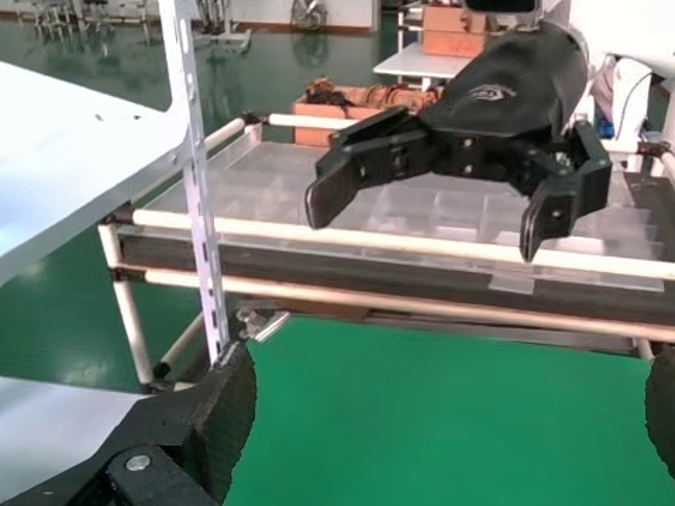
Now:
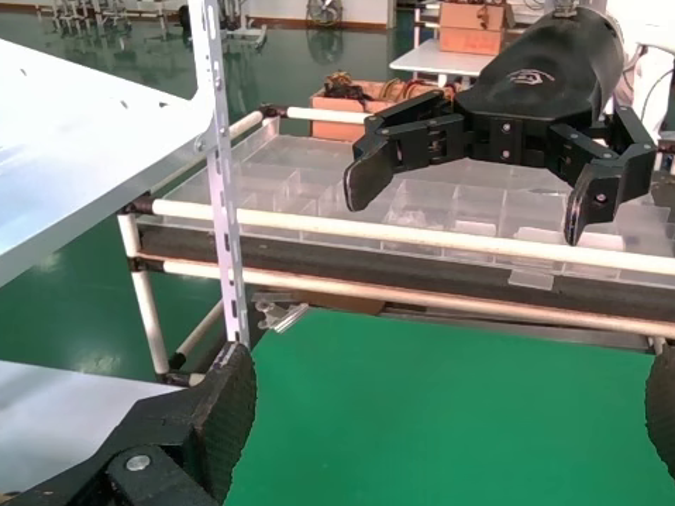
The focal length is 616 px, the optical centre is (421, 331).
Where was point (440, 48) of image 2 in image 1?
[424, 51]
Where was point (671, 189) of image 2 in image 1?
[651, 191]
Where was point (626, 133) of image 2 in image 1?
[583, 148]
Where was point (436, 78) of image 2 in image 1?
[420, 81]
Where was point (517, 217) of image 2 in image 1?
[498, 222]
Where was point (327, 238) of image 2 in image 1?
[309, 246]
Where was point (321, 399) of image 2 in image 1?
[302, 408]
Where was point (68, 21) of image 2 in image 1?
[50, 28]
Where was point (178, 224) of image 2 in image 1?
[158, 234]
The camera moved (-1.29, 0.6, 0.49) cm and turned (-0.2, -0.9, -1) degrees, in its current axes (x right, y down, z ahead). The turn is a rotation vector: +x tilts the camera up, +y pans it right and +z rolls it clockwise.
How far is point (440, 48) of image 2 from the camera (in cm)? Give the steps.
In image 1: (424, 51)
Lens distortion: small
Corrected for the turn = (424, 51) rotated by (0.2, 0.9, 1) degrees = (439, 49)
Disparity in x = 439 - 440 = -1 px, too small to triangulate
Depth: about 371.8 cm
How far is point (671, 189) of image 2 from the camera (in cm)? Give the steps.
In image 1: (651, 191)
Lens distortion: small
Corrected for the turn = (651, 191) rotated by (0.2, 0.9, 1) degrees = (665, 192)
Disparity in x = 665 - 671 = -6 px, too small to triangulate
Depth: about 128.5 cm
